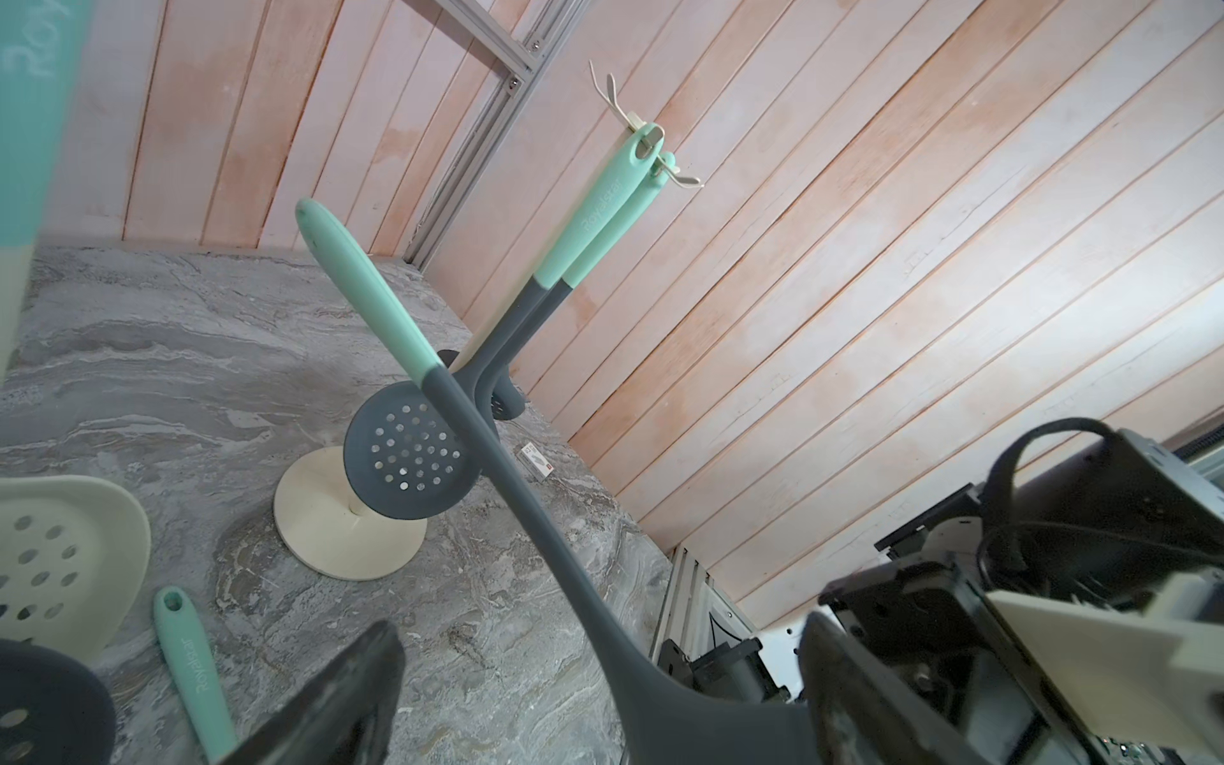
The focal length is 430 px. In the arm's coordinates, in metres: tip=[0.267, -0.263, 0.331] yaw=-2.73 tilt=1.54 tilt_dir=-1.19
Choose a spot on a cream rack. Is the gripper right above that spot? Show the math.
Cream rack: at (352, 530)
Going straight down, the gripper lands: below the picture
Error right in the picture ≈ -0.051 m
Error up in the picture ≈ 0.233 m
Picture right, in the arm's axes = (cos(yaw), sin(yaw)) = (cos(-2.73), sin(-2.73)) = (-0.916, -0.400)
Picture up, in the arm's axes = (-sin(yaw), cos(yaw)) = (0.400, -0.916)
Move = error right × picture right + error up × picture up = -0.051 × (-0.916, -0.400) + 0.233 × (0.400, -0.916) = (0.140, -0.193) m
New position = tip + move = (0.267, -0.263) + (0.140, -0.193) = (0.407, -0.456) m
Distance to move = √(0.140² + (-0.193)²) = 0.238 m
Lined up (within 0.02 m)? 0.238 ≥ 0.02, so no
